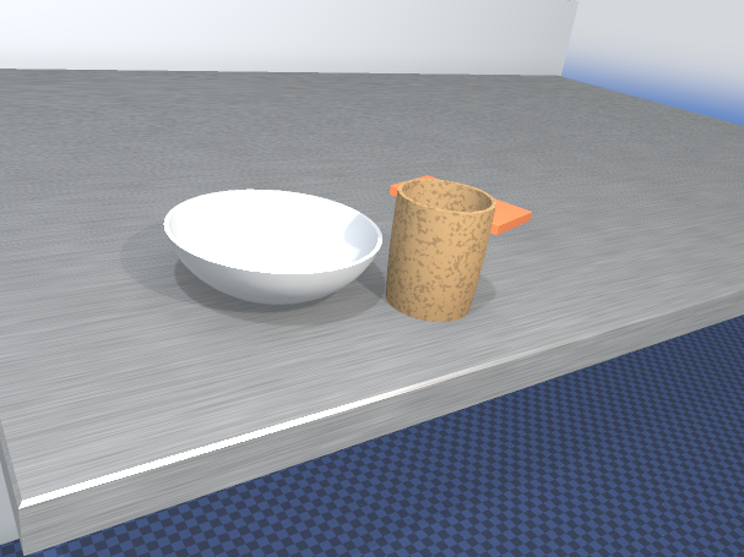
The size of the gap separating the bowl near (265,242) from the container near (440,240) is 0.6 cm.
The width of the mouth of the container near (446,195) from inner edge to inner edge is 5.9 cm.
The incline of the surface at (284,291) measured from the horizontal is 56°.
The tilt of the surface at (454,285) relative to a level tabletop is 87°.
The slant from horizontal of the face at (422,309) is 86°.
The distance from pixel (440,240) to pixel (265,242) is 14.8 cm.
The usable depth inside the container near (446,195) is 7.2 cm.
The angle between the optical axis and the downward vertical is 64°.
